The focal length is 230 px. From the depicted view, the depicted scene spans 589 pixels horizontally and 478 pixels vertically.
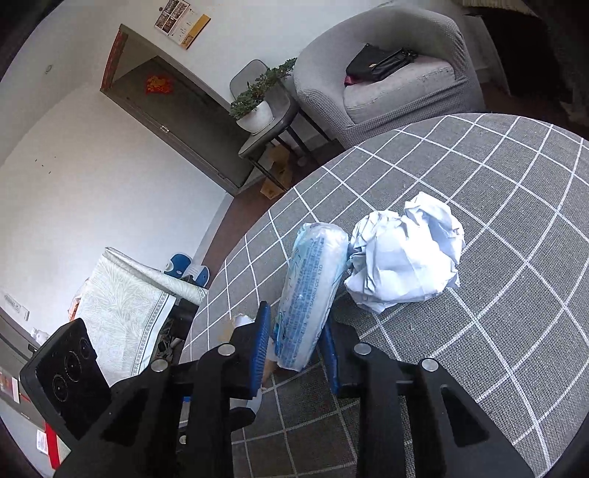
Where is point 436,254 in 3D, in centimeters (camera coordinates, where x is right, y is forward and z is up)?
(5.7, 7.8, -0.3)

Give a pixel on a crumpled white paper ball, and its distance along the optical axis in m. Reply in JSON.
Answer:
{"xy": [405, 257], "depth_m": 0.079}

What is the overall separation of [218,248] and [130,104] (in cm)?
182.1

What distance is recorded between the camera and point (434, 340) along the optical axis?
0.281 ft

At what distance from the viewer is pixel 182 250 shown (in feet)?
6.337

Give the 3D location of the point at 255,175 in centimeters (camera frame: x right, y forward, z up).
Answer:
(-40.6, 228.2, 75.9)

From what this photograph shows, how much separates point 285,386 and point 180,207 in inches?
85.81

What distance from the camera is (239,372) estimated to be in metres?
0.069

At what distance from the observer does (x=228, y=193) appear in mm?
2384

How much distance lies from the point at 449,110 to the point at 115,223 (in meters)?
2.304

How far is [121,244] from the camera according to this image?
1.506m

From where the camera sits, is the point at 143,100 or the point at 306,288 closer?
the point at 306,288

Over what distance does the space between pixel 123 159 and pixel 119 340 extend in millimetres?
1837

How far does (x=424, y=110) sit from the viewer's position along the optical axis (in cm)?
62.0

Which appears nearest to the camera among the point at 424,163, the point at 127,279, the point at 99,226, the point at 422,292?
the point at 422,292

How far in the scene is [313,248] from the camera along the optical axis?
3.60 inches

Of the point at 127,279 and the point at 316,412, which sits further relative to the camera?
the point at 127,279

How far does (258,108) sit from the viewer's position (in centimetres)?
109.5

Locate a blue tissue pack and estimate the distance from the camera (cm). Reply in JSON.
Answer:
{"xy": [309, 294], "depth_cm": 9.3}
